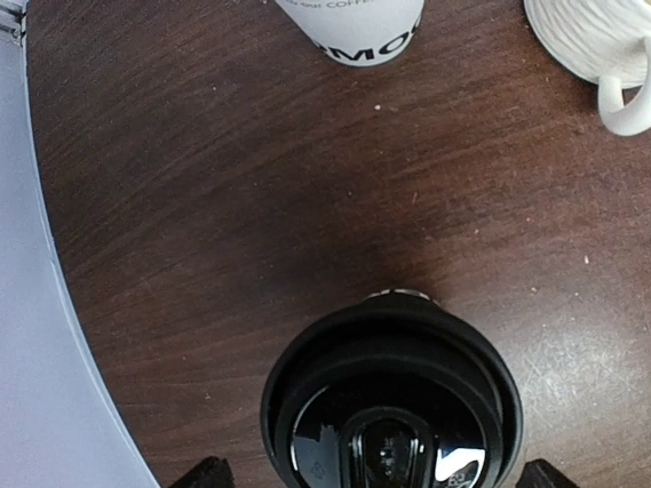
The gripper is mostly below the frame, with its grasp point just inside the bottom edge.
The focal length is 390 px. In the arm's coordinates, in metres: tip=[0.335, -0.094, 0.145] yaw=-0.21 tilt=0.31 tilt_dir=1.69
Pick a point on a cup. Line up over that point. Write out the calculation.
Cup: pixel (621, 45)
Going straight down, the gripper lands at: (381, 453)
Gap right in the image ≈ 0.113 m
Gap up in the image ≈ 0.162 m
Image right, in the arm's axes = (cos(yaw), sin(yaw)) = (cos(-0.21), sin(-0.21)) = (0.978, -0.208)
Image up, in the arm's axes = (-sin(yaw), cos(yaw)) = (0.208, 0.978)
Move = gap right × image right + gap up × image up = 0.113 × (0.978, -0.208) + 0.162 × (0.208, 0.978) = (0.144, 0.135) m
New position = tip + move = (0.335, -0.094) + (0.144, 0.135) = (0.479, 0.041) m
Distance to move = √(0.144² + 0.135²) = 0.197 m
Lined up already (within 0.02 m)? 0.197 ≥ 0.02, so no
